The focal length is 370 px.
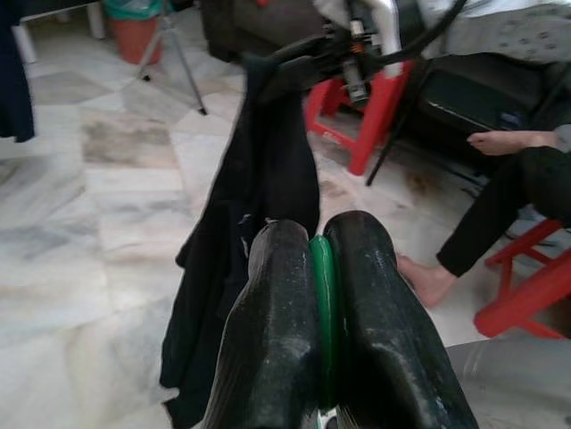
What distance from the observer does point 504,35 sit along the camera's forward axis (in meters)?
0.264

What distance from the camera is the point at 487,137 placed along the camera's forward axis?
3.599ft

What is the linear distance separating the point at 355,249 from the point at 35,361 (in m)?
1.008

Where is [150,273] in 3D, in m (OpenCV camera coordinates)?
(-0.387, 0.166, 1.002)

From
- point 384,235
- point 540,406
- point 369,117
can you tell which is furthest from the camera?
point 369,117

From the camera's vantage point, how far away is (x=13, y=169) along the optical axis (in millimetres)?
1147

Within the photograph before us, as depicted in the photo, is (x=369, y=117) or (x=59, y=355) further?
(x=369, y=117)

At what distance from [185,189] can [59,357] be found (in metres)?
0.607

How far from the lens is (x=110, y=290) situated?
949mm

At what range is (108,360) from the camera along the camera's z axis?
2.778 ft

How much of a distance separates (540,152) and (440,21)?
0.820m

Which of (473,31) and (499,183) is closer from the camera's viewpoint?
(473,31)

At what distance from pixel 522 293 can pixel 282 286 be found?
1163 mm

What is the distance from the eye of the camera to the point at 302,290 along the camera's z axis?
0.066 metres

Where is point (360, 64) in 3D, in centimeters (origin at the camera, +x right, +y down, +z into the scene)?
(5.5, -11.4, 27.6)

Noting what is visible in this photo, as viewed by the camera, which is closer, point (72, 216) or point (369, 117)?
point (72, 216)

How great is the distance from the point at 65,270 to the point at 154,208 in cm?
30.8

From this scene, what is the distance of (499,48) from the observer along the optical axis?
0.901 ft

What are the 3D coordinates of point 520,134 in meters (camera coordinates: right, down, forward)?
(0.675, -0.232, 1.046)

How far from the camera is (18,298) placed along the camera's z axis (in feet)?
2.931

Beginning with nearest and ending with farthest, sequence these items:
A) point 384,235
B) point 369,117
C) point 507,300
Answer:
point 384,235 < point 507,300 < point 369,117

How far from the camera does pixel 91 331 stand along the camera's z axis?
0.880 m

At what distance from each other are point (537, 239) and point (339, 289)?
136.9cm
